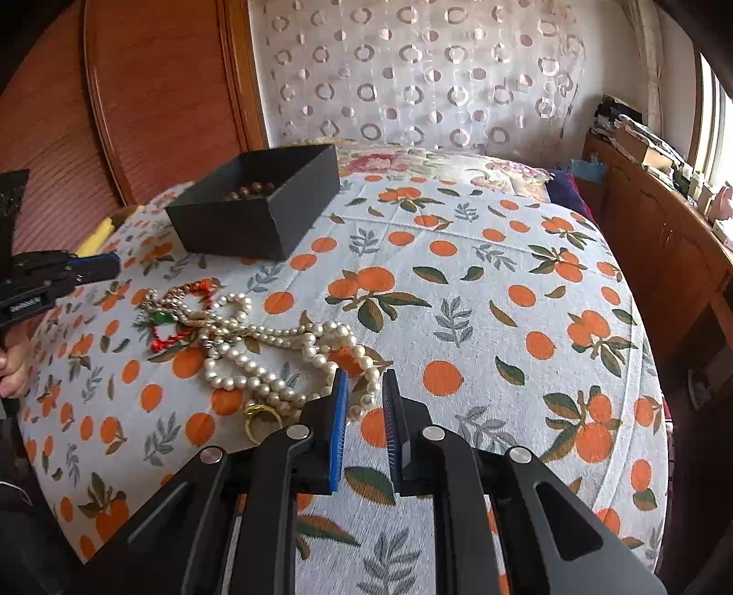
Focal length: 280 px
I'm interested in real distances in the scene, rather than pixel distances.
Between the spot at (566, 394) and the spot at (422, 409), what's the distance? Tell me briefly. 3.9 inches or so.
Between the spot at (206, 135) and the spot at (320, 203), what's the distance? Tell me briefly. 44.5 inches or so.
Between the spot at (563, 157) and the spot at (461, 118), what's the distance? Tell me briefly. 31.0 inches or so.
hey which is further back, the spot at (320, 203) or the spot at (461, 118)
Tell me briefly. Farther: the spot at (461, 118)
